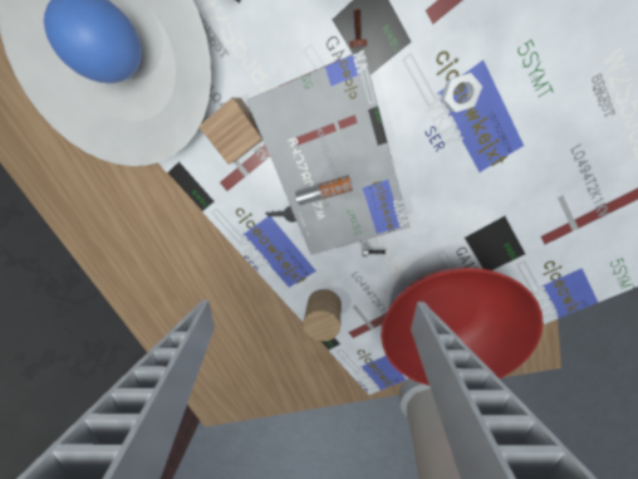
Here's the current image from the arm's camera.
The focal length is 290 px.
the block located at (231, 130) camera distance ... 26 centimeters
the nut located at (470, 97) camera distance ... 25 centimeters
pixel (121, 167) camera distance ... 31 centimeters
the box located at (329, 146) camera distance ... 25 centimeters
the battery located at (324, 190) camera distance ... 26 centimeters
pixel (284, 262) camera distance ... 34 centimeters
